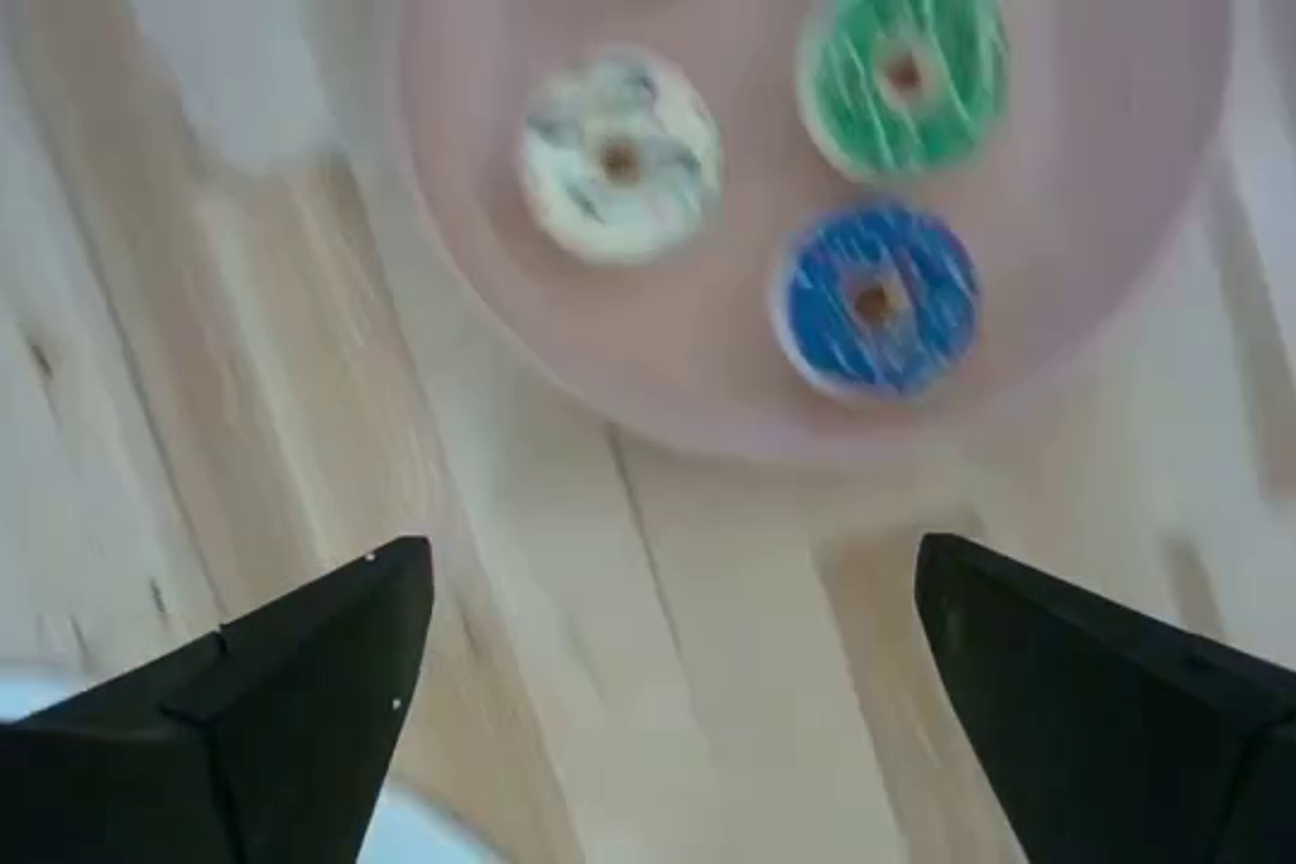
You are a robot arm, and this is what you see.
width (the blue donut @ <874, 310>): 4.6 centimetres
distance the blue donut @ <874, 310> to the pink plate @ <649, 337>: 5.3 centimetres
